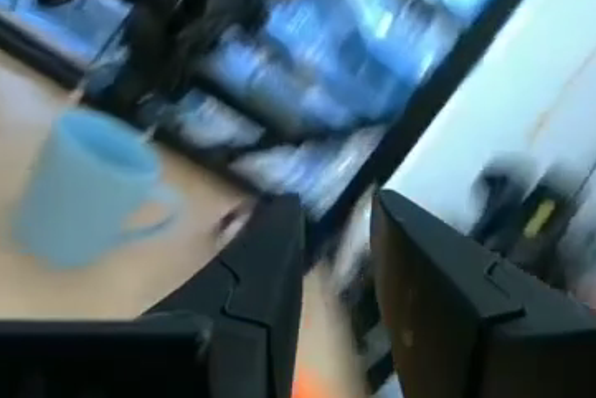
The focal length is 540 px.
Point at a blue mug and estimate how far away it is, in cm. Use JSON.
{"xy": [94, 170], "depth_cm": 37.6}
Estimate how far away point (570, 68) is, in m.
2.087
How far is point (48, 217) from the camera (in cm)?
38.1
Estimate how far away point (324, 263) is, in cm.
80.3
